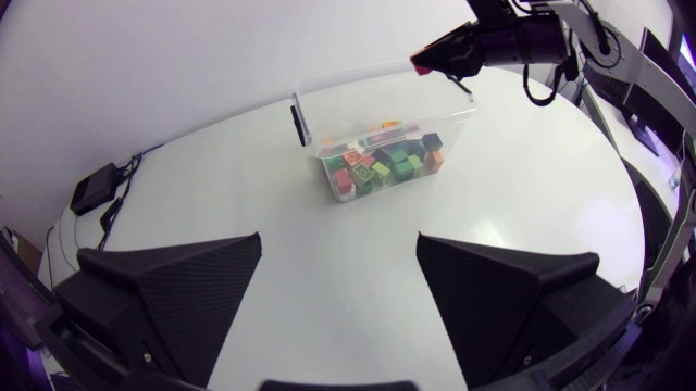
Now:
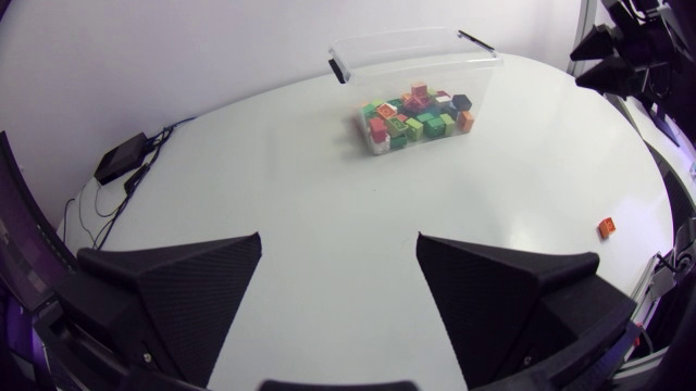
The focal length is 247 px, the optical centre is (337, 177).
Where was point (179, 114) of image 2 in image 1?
[147, 142]
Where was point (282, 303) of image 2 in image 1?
[264, 349]
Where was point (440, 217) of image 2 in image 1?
[404, 268]
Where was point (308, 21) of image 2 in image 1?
[272, 42]
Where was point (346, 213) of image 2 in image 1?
[314, 265]
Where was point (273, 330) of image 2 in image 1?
[259, 372]
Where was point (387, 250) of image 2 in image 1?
[353, 302]
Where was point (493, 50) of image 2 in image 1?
[471, 94]
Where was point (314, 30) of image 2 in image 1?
[279, 52]
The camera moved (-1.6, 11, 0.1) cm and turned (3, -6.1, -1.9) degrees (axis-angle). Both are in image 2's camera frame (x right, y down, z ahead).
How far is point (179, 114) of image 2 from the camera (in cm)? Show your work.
Match in image 1: (147, 142)
Lens distortion: too large to triangulate
Depth ≈ 67.0 cm
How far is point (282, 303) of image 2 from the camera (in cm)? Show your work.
Match in image 1: (264, 349)
Lens distortion: too large to triangulate
Depth ≈ 30.1 cm
